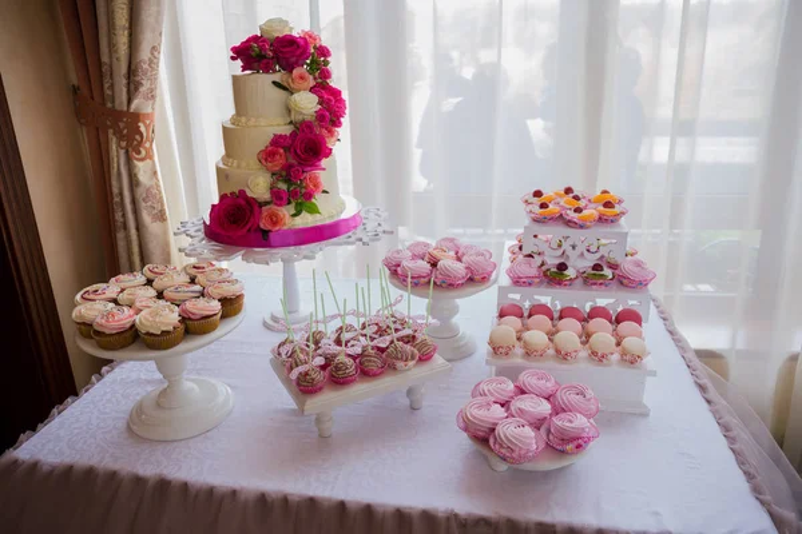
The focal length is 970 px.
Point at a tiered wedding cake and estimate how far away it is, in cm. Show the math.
Position in the image: (278, 139)
Opposite edges: (265, 243), (286, 22)
Span in pixels = √((286 − 265)² + (243 − 22)²) = 222 px
True span ≈ 40.2 cm
Distance from the camera = focal length × true span ÷ span in pixels = 970 × 40.2 ÷ 222 = 175.6 cm
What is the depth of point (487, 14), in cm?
213.4
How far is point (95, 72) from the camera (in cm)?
219.8
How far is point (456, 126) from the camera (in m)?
2.239
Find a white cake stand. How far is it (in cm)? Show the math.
Position in the image: (285, 255)
Opposite edges: (186, 255), (392, 234)
Span in pixels = √((392 − 186)² + (255 − 234)²) = 207 px
True span ≈ 38.5 cm
Distance from the camera = focal length × true span ÷ span in pixels = 970 × 38.5 ÷ 207 = 180.4 cm
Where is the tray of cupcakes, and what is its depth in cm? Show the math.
Position in the image: (158, 306)
Opposite edges: (72, 319), (243, 290)
Span in pixels = √((243 − 72)² + (319 − 290)²) = 173 px
True span ≈ 28.3 cm
Distance from the camera = focal length × true span ÷ span in pixels = 970 × 28.3 ÷ 173 = 158.7 cm
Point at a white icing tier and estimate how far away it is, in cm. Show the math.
Position in the image: (304, 219)
Opposite edges: (217, 174), (344, 203)
Span in pixels = √((344 − 217)² + (203 − 174)²) = 130 px
True span ≈ 24.3 cm
Distance from the camera = focal length × true span ÷ span in pixels = 970 × 24.3 ÷ 130 = 181.3 cm
